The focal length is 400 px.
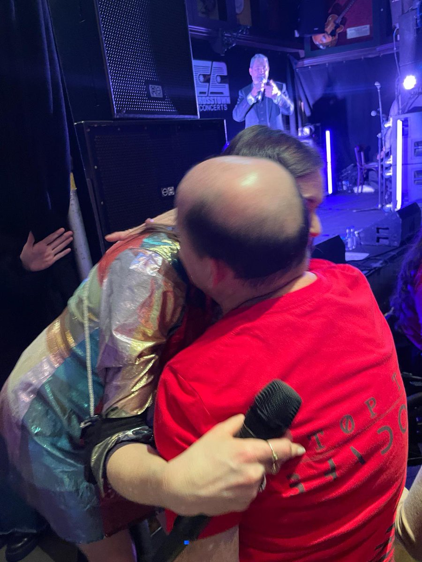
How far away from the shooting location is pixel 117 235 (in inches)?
34.6

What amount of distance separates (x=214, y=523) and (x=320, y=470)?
16cm

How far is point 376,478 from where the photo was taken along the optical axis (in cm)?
57

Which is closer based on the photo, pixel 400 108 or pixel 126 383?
pixel 126 383

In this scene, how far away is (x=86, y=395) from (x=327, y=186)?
22.3 feet

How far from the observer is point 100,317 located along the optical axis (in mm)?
712

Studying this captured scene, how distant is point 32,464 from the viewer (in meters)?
0.91

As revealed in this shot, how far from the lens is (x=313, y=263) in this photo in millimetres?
804

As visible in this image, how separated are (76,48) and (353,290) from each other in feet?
4.73

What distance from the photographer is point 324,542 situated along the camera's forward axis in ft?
1.82

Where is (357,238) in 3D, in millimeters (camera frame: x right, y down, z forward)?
(1224, -358, 3322)

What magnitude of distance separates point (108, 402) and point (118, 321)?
137mm

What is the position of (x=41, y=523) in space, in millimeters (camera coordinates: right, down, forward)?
(-652, 932, 1525)

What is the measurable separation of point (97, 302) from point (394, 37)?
684cm

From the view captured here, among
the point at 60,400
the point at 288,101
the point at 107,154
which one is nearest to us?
the point at 60,400

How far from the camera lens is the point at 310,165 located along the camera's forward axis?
0.77 meters

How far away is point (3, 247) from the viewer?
1461 millimetres

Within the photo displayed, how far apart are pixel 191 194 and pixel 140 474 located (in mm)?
401

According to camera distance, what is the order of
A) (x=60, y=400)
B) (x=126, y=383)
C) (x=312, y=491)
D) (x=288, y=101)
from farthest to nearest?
(x=288, y=101) → (x=60, y=400) → (x=126, y=383) → (x=312, y=491)

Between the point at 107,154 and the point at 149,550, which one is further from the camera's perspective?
the point at 107,154

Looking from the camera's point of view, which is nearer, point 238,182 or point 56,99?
point 238,182

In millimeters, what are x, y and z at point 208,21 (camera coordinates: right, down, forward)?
(-22, -2712, 4148)

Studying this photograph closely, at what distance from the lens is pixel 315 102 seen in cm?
727
